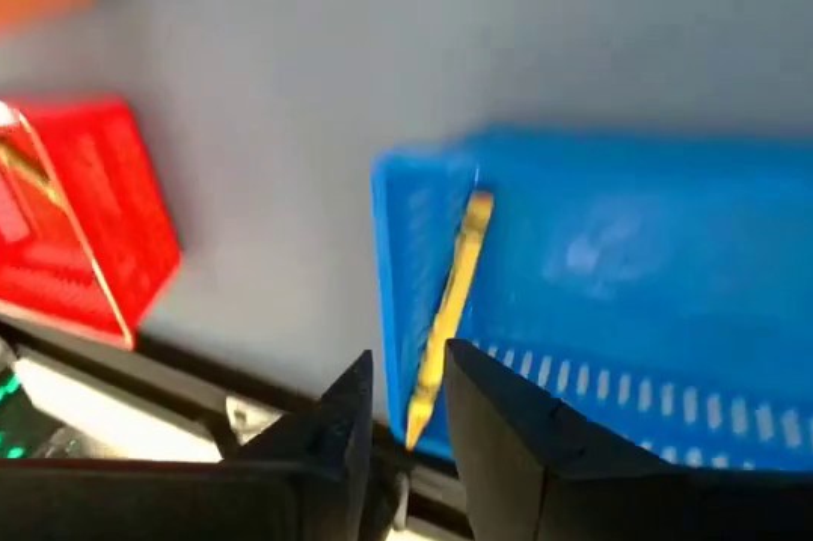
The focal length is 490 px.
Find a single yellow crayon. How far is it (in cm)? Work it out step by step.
Position in the image: (448, 315)
Opposite edges: (409, 450), (483, 192)
Span in pixels = √((483 − 409)² + (450 − 192)²) = 268 px
True span ≈ 9.7 cm
Distance from the camera = focal length × true span / span in pixels = 490 × 9.7 / 268 = 17.7 cm
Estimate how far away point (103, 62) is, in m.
0.222
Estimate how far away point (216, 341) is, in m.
0.305
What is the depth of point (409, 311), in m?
0.156
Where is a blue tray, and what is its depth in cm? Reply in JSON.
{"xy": [647, 302], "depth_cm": 17.1}
